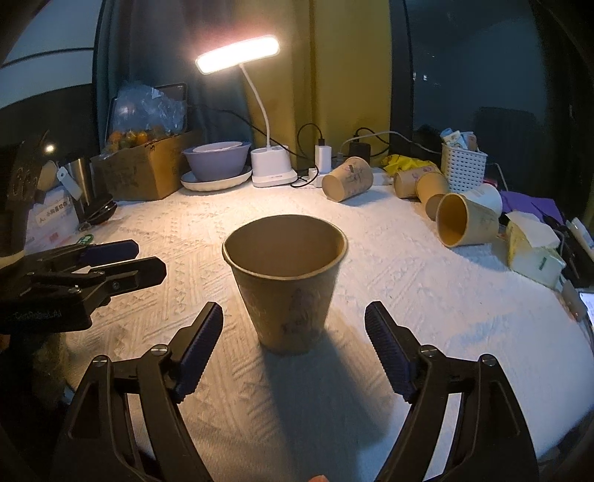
estimated depth of the spot at (200,259) (inches)	10
point-to-point distance the spot at (462,91)–the spot at (281,183) (inches)	24
the spot at (210,148) or the spot at (351,96) in front	spot at (351,96)
the spot at (281,183) z-depth (inches)	19
